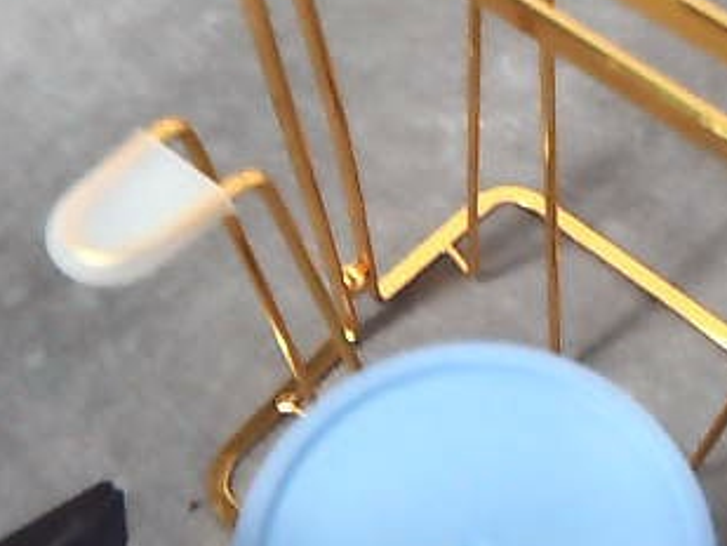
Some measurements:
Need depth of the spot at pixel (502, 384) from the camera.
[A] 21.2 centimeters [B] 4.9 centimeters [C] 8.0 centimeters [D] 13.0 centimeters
D
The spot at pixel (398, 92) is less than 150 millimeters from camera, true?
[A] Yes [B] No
B
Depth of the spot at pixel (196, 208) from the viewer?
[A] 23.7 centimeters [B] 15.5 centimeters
B
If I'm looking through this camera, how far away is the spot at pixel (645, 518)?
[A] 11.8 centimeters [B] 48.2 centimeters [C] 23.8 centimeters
A
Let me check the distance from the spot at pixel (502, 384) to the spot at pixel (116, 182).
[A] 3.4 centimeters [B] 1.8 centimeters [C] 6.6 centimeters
C
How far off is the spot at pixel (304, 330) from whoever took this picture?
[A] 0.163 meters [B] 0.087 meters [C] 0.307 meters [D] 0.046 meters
C
